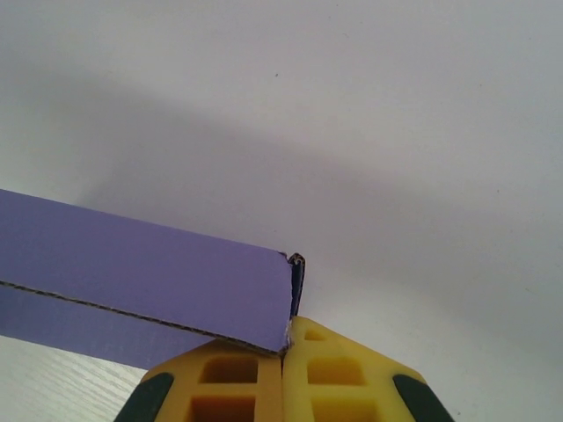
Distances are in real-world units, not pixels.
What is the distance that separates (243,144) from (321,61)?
78 mm

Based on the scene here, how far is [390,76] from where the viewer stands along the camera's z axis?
22.6cm

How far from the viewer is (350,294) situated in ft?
0.660

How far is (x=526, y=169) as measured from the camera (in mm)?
211

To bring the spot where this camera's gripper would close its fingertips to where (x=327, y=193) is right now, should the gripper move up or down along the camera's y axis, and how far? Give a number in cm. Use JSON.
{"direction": "up", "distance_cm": 4.6}

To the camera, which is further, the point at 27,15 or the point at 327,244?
the point at 27,15

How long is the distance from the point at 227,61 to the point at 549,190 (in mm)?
221

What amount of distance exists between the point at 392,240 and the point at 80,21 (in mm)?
263

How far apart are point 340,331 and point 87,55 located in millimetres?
250

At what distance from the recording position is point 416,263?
203 mm

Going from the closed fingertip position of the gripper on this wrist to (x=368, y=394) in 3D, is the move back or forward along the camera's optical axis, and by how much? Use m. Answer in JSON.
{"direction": "back", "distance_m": 0.035}

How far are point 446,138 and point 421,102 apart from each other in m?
0.029

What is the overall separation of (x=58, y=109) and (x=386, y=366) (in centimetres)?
25.8

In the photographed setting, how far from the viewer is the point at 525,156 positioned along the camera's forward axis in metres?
0.213

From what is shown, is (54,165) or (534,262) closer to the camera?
(534,262)

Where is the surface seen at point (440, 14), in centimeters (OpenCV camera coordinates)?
(10.8, -13.5, 23.4)

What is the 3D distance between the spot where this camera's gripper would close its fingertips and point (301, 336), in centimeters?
1.4

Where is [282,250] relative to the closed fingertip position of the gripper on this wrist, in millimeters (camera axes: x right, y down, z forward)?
(-1, -12, 114)

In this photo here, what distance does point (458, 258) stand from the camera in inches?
7.98

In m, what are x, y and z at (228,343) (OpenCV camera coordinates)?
(-0.012, 0.029, 0.076)

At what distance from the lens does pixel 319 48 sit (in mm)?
232

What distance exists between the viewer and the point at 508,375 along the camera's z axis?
19.0 centimetres

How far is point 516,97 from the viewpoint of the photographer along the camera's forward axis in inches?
8.68

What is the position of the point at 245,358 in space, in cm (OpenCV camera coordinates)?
(-0.8, 3.1, 7.2)

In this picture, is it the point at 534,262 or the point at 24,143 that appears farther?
the point at 24,143
